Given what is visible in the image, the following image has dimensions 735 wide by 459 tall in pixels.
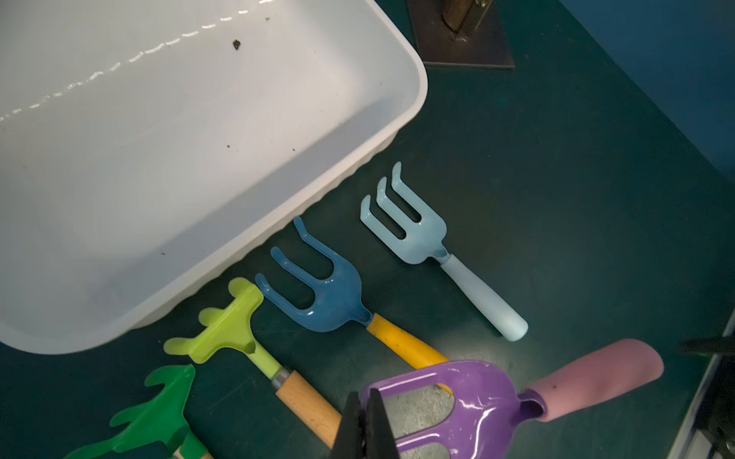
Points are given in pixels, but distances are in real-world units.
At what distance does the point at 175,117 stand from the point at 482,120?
1.119ft

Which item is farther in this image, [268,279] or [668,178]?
[668,178]

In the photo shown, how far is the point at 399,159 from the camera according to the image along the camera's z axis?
0.949 feet

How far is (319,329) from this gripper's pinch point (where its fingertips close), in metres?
0.146

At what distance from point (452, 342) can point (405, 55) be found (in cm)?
26.3

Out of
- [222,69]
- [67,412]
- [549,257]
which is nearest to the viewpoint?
[67,412]

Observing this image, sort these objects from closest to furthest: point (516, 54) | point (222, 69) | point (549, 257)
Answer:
point (222, 69)
point (549, 257)
point (516, 54)

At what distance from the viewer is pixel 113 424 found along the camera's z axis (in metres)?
0.194

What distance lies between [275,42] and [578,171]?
1.323 feet

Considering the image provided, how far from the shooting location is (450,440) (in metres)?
0.130

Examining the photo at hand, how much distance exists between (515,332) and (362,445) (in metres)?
0.237

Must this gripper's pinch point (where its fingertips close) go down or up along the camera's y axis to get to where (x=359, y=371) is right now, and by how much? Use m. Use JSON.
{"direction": "down", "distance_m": 0.063}

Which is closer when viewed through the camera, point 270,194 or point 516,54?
point 270,194

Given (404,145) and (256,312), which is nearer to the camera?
(256,312)

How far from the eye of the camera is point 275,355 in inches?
8.86

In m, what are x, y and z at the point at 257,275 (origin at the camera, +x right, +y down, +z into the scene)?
(-0.097, 0.031, 0.232)

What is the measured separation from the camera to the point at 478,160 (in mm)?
311

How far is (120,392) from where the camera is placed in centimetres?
20.0

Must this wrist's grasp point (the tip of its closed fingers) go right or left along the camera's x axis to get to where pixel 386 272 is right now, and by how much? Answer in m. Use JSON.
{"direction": "right", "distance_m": 0.023}

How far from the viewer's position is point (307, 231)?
9.90 inches

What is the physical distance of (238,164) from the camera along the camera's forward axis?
0.250 metres

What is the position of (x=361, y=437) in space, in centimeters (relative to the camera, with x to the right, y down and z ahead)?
(-0.1, 5.5, 7.6)

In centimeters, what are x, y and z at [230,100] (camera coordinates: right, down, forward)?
(-13.6, -13.2, 26.1)

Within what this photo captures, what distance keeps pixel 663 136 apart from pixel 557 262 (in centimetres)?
29.3

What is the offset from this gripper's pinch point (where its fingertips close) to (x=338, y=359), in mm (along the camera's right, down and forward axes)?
(-23, 52, 139)

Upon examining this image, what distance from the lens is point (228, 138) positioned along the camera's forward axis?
253 mm

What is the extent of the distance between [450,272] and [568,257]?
0.162 m
